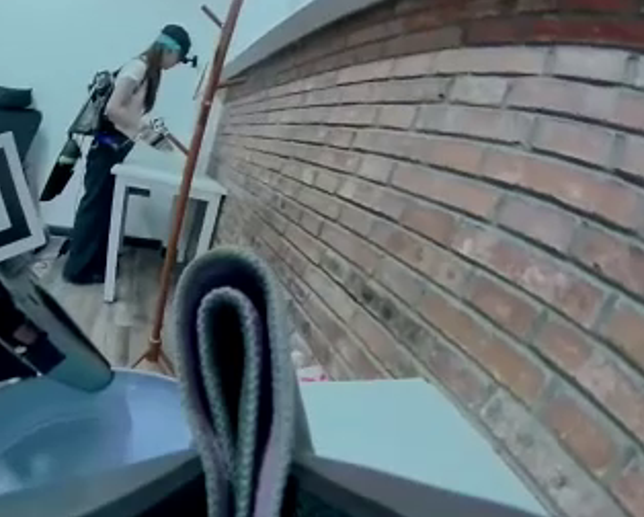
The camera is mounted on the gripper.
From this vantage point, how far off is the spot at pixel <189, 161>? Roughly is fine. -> Looks like 870 mm.
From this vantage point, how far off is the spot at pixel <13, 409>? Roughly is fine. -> Looks like 128 mm.
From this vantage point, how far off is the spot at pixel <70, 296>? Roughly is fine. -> Looks like 1340 mm.
